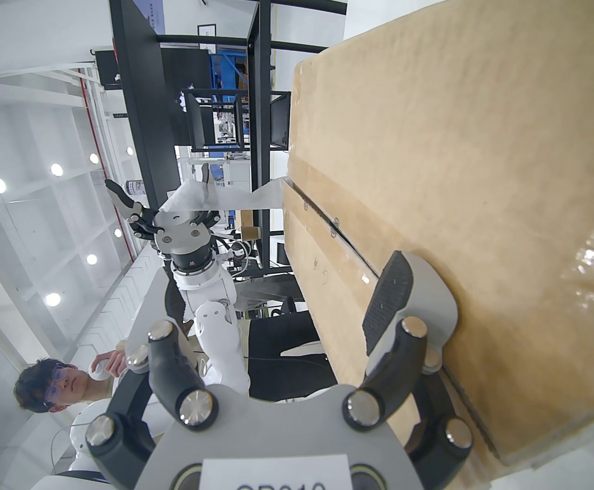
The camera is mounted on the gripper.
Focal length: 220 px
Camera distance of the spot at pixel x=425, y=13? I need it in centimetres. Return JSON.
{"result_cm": 7.5}
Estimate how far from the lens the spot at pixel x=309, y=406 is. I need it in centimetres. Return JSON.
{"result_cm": 5.8}
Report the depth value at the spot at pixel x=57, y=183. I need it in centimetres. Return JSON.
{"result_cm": 387.6}
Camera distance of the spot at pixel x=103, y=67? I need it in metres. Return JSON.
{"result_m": 2.689}
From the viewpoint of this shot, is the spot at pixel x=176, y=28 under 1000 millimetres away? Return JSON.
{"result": false}
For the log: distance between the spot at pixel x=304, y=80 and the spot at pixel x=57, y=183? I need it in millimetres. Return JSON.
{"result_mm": 5733}
